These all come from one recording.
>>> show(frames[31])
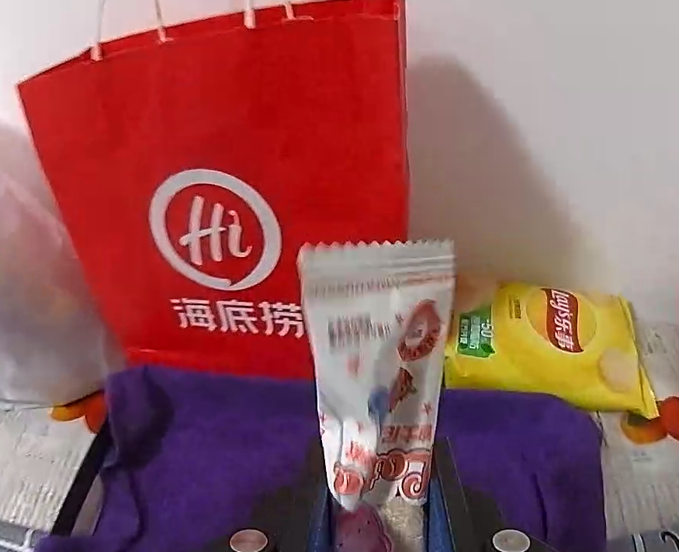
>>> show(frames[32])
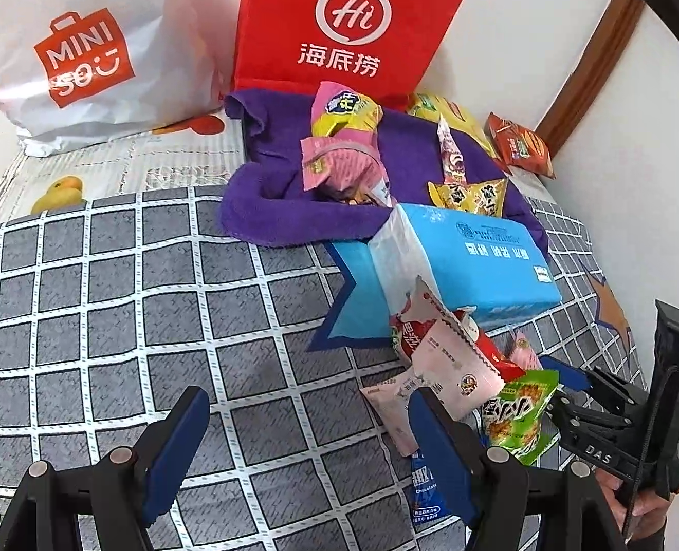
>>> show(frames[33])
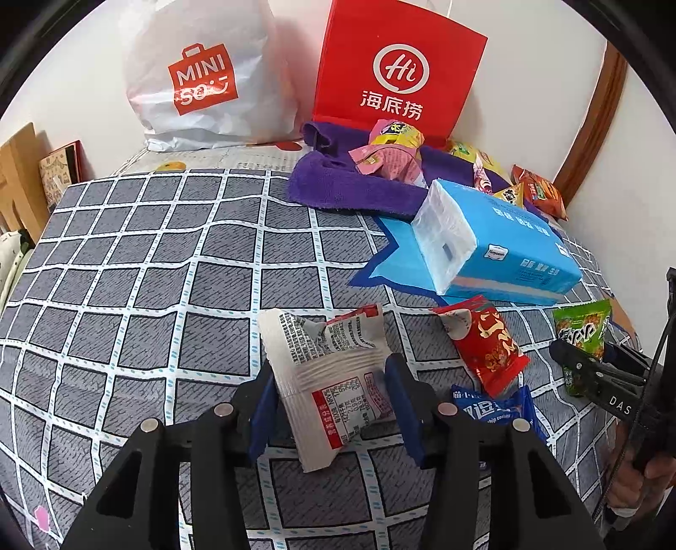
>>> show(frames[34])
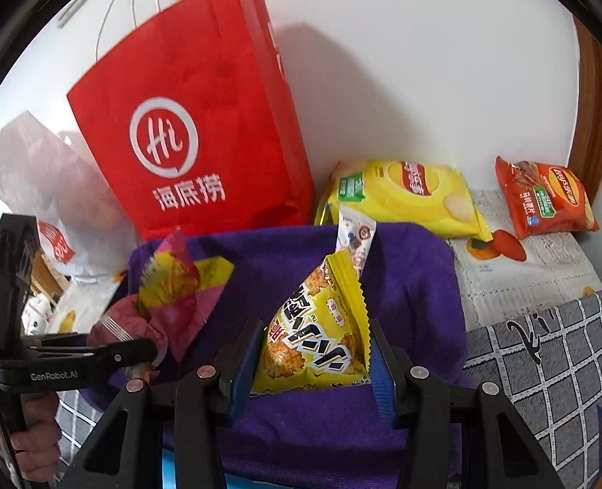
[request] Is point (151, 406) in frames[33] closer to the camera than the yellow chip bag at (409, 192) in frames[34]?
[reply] yes
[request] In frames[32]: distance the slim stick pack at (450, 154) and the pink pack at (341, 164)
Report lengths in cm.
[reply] approximately 20.3 centimeters
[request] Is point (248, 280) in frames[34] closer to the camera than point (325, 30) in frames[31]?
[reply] no
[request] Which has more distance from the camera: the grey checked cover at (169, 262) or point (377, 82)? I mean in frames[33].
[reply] point (377, 82)
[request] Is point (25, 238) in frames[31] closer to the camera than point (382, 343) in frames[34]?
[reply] no
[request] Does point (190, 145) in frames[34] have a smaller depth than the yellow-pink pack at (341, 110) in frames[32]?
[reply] yes
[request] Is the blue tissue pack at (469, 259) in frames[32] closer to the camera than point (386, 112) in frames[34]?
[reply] yes
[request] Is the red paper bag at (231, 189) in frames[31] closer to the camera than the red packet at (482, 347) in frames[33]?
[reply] no
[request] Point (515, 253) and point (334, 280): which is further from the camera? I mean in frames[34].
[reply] point (515, 253)
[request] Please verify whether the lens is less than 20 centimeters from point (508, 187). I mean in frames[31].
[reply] no
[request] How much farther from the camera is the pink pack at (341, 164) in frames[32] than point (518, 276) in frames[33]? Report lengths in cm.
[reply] 7.1 centimeters
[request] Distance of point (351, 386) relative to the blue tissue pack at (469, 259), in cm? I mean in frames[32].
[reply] approximately 11.3 centimeters
